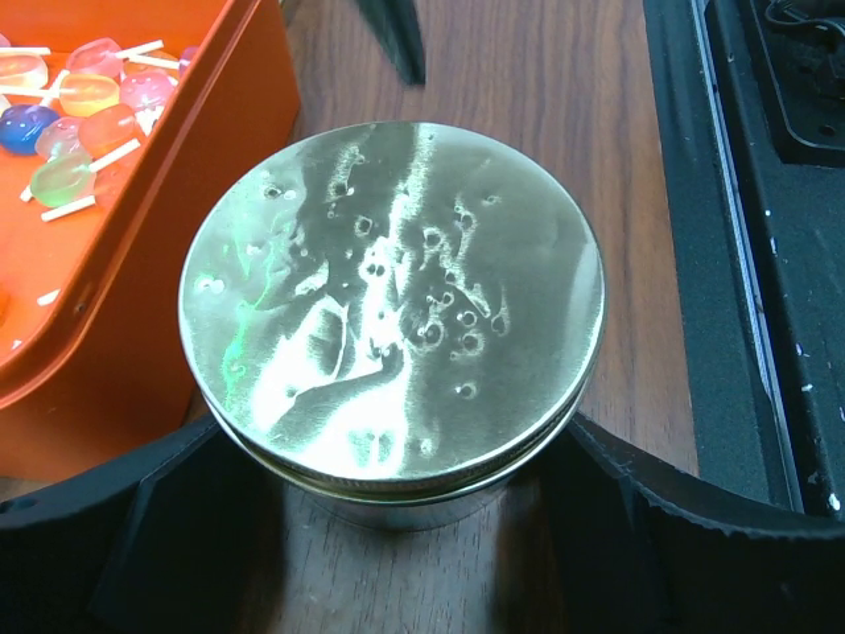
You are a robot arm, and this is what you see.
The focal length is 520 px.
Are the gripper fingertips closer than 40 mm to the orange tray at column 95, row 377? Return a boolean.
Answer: false
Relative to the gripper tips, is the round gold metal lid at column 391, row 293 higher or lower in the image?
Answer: higher
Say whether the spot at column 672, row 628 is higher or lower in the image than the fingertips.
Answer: lower
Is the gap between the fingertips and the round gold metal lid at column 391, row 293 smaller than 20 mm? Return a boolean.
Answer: false
